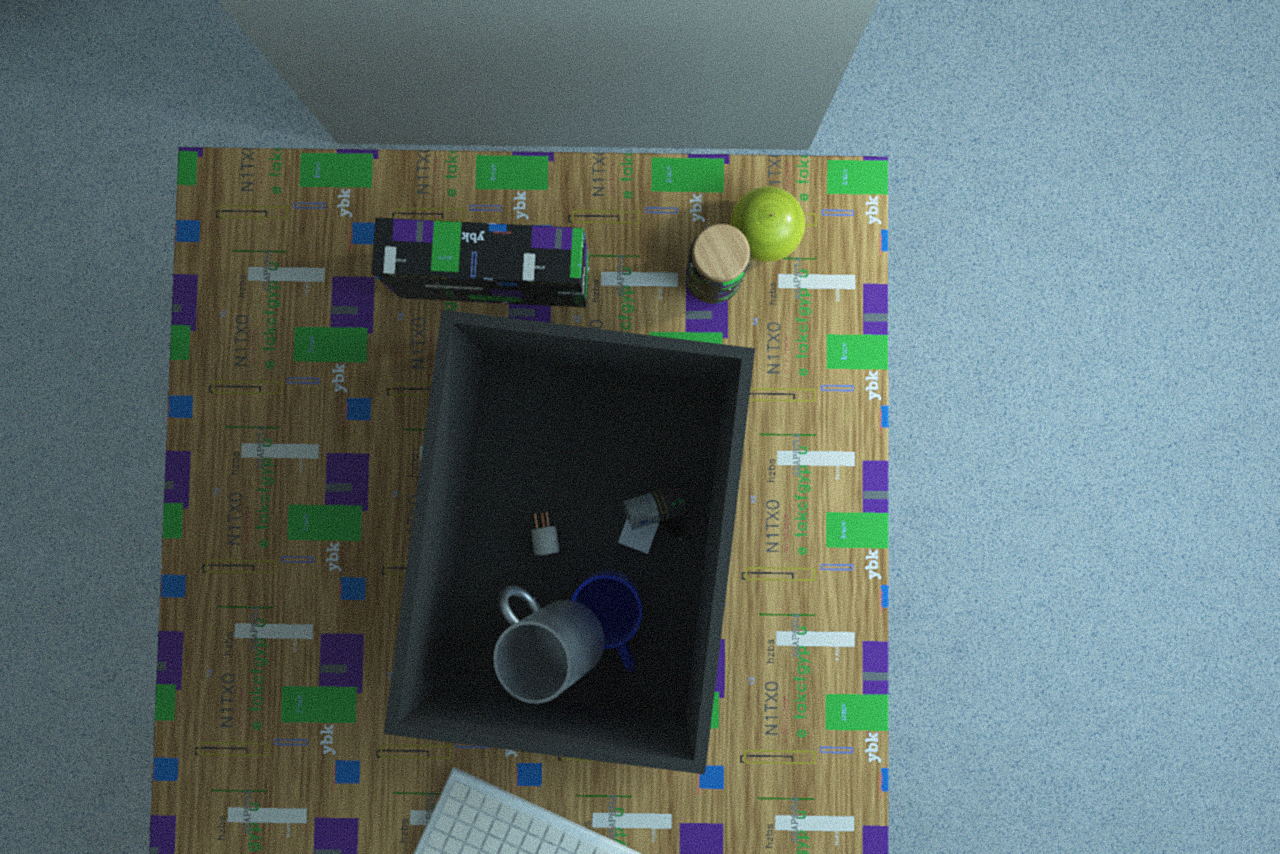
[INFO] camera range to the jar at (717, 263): 4.0 feet
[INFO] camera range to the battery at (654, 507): 4.1 feet
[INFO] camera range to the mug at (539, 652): 4.0 feet
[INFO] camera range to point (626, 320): 4.4 feet
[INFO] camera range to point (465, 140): 6.8 feet
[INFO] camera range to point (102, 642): 6.7 feet
